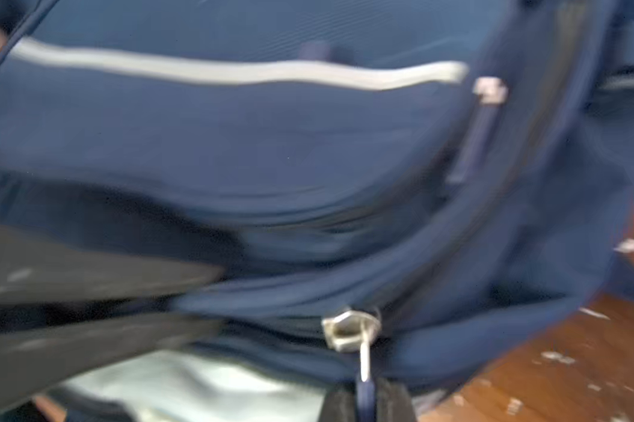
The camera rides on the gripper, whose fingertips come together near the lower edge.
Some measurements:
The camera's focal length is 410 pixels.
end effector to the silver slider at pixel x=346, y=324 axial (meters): 0.020
